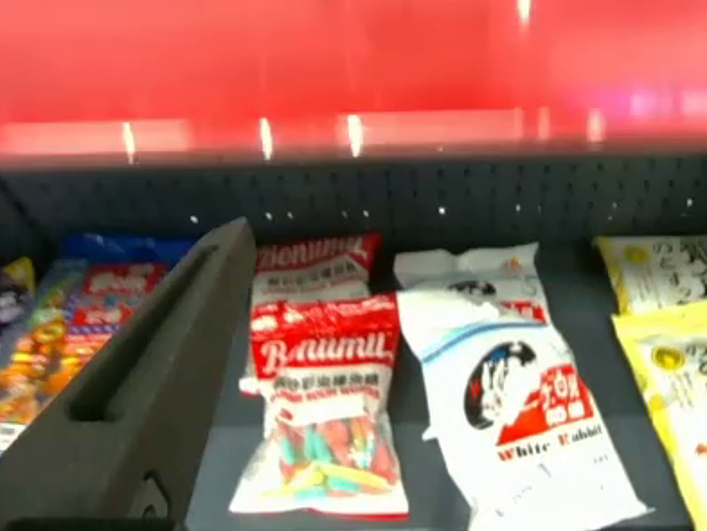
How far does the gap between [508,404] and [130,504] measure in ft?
1.09

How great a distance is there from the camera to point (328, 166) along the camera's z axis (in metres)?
0.48

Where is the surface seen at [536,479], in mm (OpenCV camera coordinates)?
(113, 132, 348)

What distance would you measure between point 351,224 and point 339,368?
14.0 centimetres

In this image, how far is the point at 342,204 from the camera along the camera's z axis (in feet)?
1.64

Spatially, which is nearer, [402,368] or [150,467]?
[150,467]

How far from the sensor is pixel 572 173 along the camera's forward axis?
1.495 feet

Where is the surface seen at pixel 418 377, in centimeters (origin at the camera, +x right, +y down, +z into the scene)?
(5.0, 8.4, 43.8)

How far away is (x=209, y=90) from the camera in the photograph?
116 millimetres

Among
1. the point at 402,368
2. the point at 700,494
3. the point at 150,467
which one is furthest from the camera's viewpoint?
the point at 402,368

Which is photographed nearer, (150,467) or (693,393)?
(150,467)

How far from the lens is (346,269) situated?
48.7cm

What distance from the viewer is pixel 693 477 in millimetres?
354

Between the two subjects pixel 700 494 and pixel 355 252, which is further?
pixel 355 252

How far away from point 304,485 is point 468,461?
0.349 feet

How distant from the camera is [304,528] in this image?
376mm

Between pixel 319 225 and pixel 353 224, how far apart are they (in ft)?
0.10

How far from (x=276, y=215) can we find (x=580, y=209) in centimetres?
25.8

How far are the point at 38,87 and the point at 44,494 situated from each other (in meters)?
0.08

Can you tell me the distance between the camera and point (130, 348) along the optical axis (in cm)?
9.5

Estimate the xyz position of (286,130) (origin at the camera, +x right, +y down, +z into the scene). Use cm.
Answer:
(-1.2, -2.6, 11.7)

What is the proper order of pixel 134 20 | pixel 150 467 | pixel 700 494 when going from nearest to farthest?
pixel 150 467 < pixel 134 20 < pixel 700 494

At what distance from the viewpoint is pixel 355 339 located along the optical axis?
43.8 centimetres
